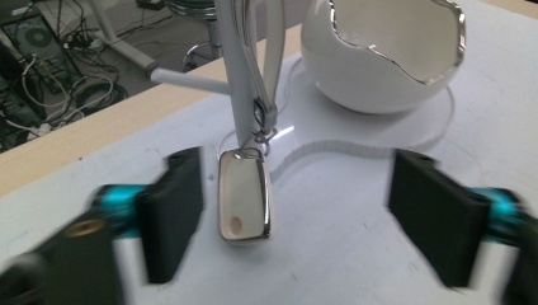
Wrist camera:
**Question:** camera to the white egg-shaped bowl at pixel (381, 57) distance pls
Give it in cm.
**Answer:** It's 18.6 cm away.

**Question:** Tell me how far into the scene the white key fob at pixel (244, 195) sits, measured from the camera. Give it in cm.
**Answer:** 20.3 cm, roughly.

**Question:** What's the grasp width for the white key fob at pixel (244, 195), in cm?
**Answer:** It's about 3.6 cm across.

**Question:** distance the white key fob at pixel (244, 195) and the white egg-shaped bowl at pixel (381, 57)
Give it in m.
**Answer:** Best guess: 0.136 m.

